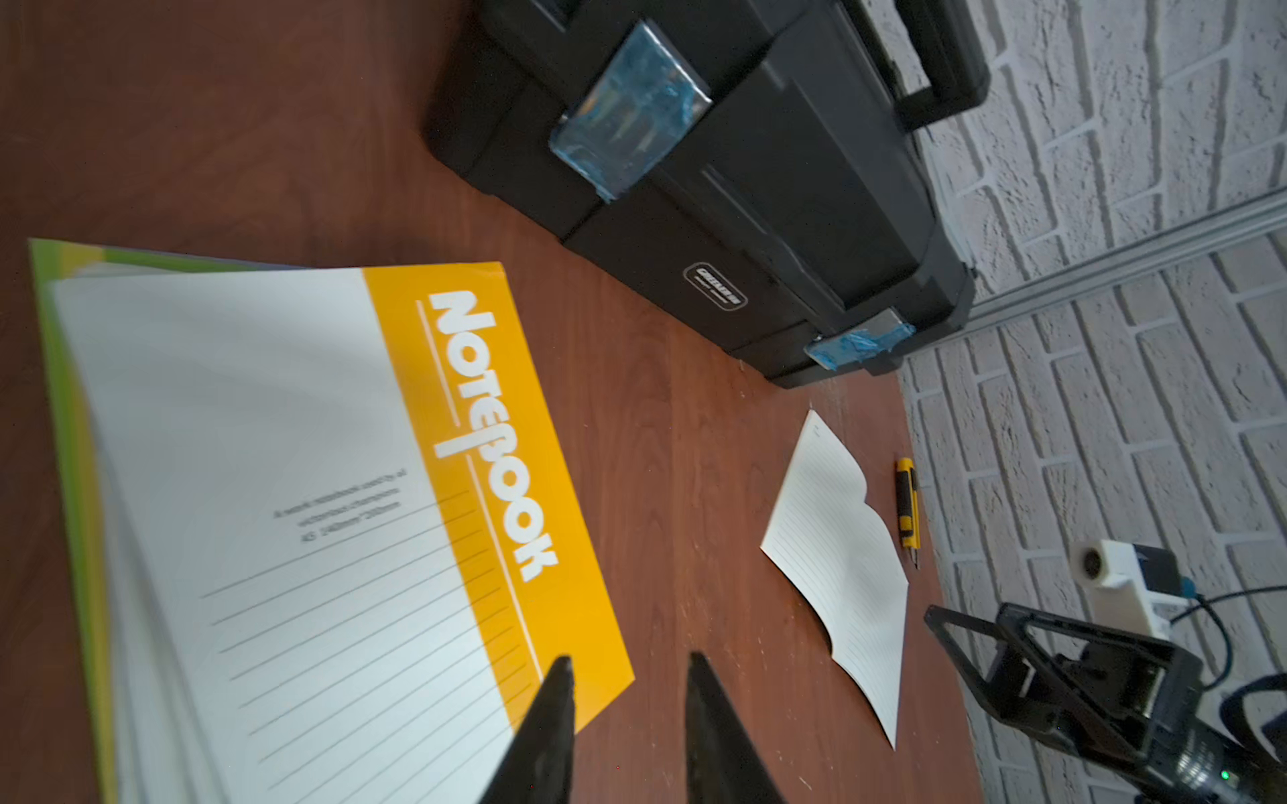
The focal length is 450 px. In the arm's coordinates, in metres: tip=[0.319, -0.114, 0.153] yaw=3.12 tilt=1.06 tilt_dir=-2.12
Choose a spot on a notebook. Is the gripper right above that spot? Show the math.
Notebook: at (346, 573)
Where the gripper would land: (436, 645)
Gap right in the picture ≈ -0.035 m
Gap up in the picture ≈ 0.022 m
Picture right, in the arm's axes = (cos(yaw), sin(yaw)) = (cos(3.12), sin(3.12)) = (-1.000, 0.022)
Picture up, in the arm's axes = (-sin(yaw), cos(yaw)) = (-0.022, -1.000)
Move = gap right × picture right + gap up × picture up = -0.035 × (-1.000, 0.022) + 0.022 × (-0.022, -1.000) = (0.035, -0.023) m
New position = tip + move = (0.319, -0.114) + (0.035, -0.023) = (0.354, -0.137) m
Length of the move = √(0.035² + (-0.023)²) = 0.042 m
Lined up (within 0.02 m)? 0.042 ≥ 0.02, so no
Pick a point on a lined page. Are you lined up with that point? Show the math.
Lined page: at (288, 512)
Where the gripper would land: (436, 645)
Gap right in the picture ≈ -0.057 m
Gap up in the picture ≈ 0.041 m
Picture right, in the arm's axes = (cos(yaw), sin(yaw)) = (cos(3.12), sin(3.12)) = (-1.000, 0.022)
Picture up, in the arm's axes = (-sin(yaw), cos(yaw)) = (-0.022, -1.000)
Move = gap right × picture right + gap up × picture up = -0.057 × (-1.000, 0.022) + 0.041 × (-0.022, -1.000) = (0.056, -0.042) m
New position = tip + move = (0.319, -0.114) + (0.056, -0.042) = (0.375, -0.156) m
Length of the move = √(0.056² + (-0.042)²) = 0.070 m
Lined up (within 0.02 m)? 0.070 ≥ 0.02, so no
